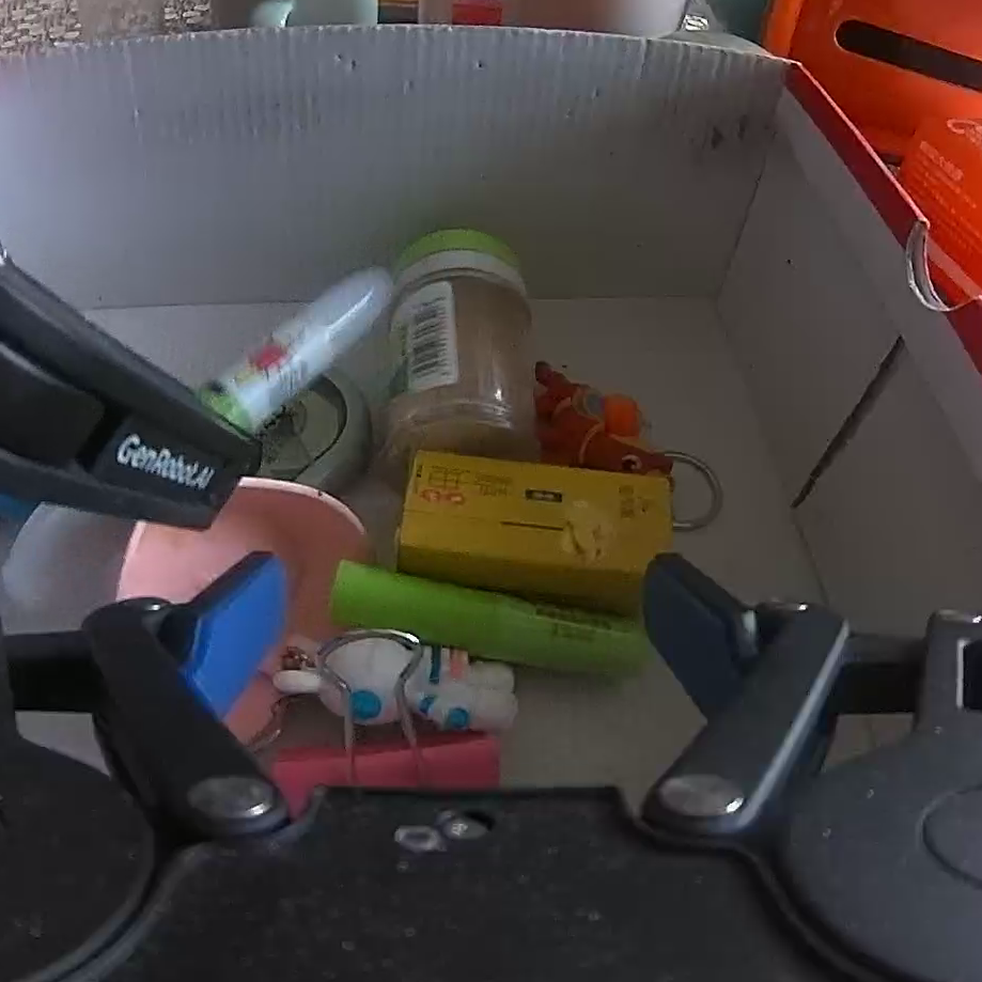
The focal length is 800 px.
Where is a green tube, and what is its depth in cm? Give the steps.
Pixel: (486, 616)
Edges: (482, 658), (496, 593)
Size in the image = sqrt((496 - 482)**2 + (658 - 593)**2) = 66 px
Real size ~ 1.6 cm
Distance = focal length * real size / size in the image = 800 * 1.6 / 66 = 19.4 cm
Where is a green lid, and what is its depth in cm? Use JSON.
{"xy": [463, 246], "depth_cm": 23.7}
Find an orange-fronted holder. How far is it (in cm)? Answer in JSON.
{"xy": [914, 28], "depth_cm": 31.0}
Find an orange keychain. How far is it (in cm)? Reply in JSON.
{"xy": [591, 418], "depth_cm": 23.6}
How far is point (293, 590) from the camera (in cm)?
18.8
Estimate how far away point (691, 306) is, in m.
0.29
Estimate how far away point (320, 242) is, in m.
0.26
